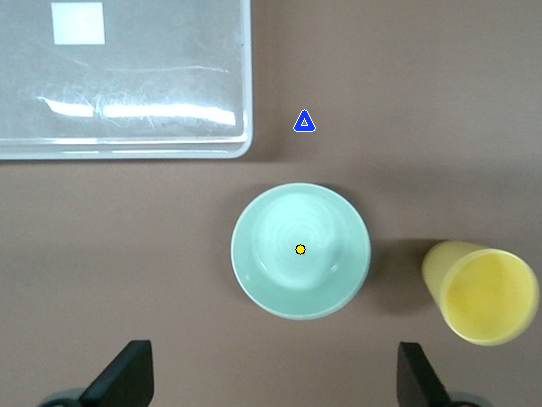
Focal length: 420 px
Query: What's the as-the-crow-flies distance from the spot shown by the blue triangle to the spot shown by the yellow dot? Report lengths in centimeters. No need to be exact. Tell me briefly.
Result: Estimated: 12 cm.
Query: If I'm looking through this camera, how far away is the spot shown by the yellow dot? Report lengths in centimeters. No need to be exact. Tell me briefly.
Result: 40 cm or so.
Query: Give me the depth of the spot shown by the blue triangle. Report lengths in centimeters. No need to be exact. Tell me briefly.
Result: Estimated at 39 cm.
